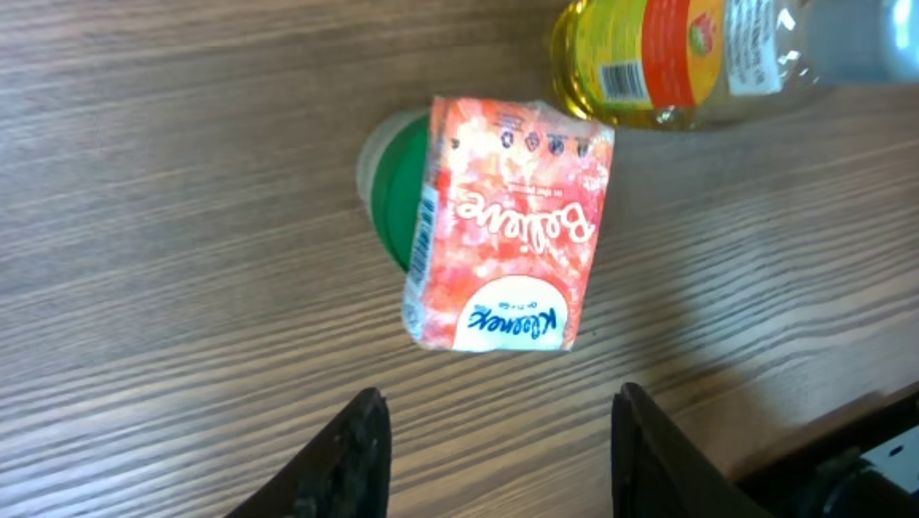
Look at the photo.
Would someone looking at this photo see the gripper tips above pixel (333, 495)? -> Yes.
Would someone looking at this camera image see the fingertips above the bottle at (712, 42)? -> No.
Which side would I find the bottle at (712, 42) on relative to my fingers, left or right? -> The answer is right.
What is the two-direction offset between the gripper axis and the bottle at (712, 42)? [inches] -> It's 2.6 inches right and 2.2 inches up in the gripper's frame.
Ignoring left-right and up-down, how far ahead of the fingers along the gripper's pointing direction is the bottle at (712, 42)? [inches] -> Close to 3.9 inches.
